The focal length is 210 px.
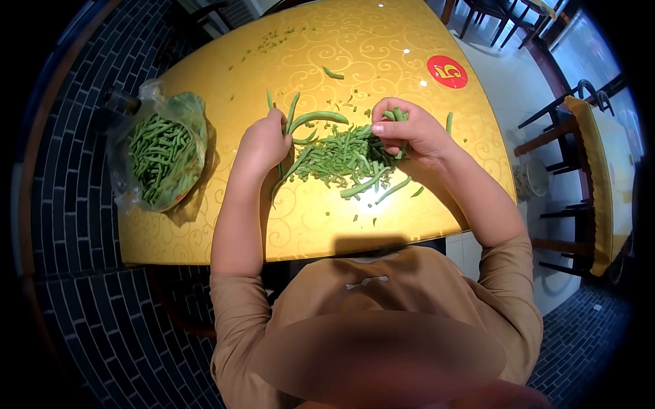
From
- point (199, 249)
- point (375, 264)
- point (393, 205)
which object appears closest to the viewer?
point (375, 264)

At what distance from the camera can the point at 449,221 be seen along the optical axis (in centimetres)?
32.0

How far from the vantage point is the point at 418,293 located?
0.730 feet

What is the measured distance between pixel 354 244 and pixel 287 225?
0.121 meters

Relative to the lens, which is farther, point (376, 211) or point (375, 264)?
point (376, 211)

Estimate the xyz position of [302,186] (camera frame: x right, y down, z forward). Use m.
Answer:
(-0.047, -0.038, 0.366)

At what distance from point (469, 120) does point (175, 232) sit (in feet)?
2.282

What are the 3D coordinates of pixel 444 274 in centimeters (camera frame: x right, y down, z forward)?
(15.0, 8.7, 23.4)

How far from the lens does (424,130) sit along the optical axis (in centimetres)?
22.1

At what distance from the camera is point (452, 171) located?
0.787 ft

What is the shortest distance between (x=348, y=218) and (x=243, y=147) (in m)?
0.202

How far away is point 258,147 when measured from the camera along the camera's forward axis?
281 millimetres

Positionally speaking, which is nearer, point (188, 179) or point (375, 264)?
point (375, 264)

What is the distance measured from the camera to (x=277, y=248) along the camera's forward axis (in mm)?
368

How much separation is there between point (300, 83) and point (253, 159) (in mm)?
218

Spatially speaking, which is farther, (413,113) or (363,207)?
(363,207)

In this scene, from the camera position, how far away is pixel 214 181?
1.299 feet

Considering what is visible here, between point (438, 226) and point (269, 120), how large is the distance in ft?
1.064

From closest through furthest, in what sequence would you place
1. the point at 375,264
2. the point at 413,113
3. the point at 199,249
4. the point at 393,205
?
the point at 413,113, the point at 375,264, the point at 393,205, the point at 199,249

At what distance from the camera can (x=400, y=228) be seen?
334 mm

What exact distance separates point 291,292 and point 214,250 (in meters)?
0.140

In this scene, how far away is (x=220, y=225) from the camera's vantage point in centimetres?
29.2

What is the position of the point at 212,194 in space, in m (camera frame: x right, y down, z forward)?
(-0.251, -0.030, 0.397)
